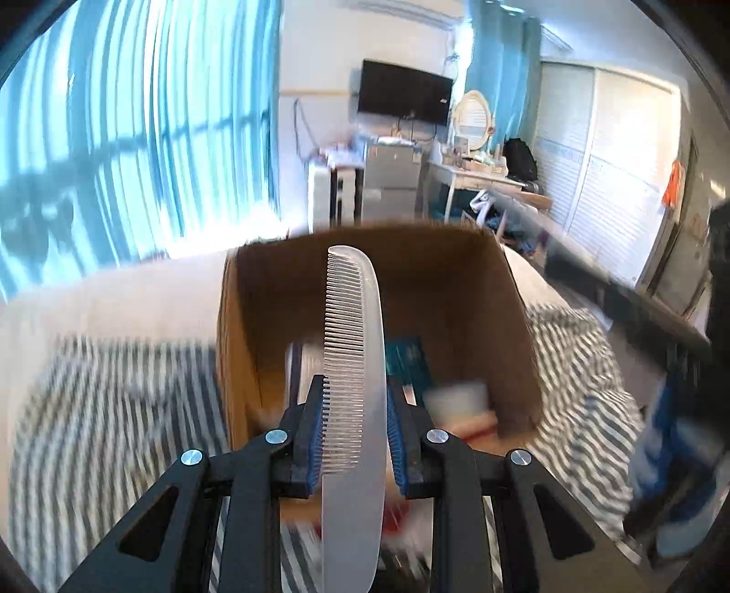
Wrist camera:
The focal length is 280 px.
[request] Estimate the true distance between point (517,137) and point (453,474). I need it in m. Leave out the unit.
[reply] 2.79
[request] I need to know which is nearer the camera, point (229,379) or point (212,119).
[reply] point (229,379)
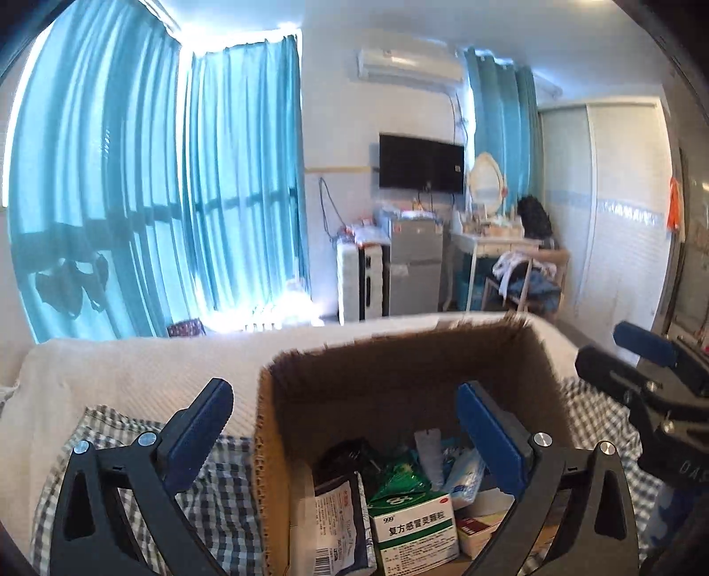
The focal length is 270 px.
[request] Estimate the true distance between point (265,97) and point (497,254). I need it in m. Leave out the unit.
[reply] 2.08
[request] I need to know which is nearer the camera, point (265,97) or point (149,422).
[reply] point (149,422)
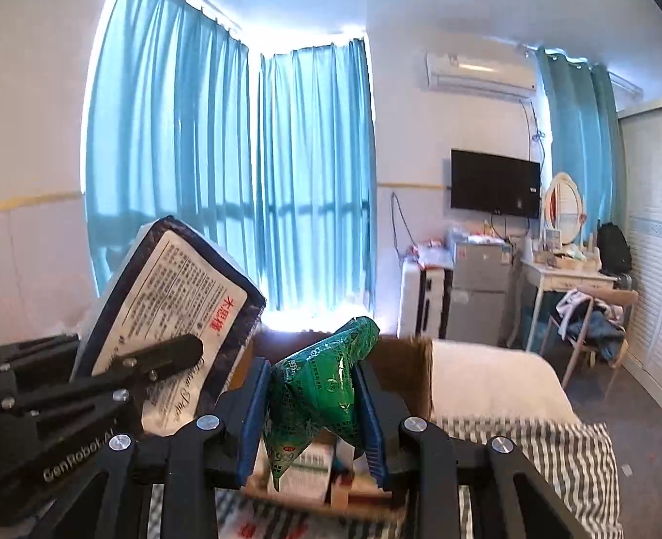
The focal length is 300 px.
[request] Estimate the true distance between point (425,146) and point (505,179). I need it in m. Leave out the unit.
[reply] 0.62
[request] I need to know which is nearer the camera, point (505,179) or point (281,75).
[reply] point (505,179)
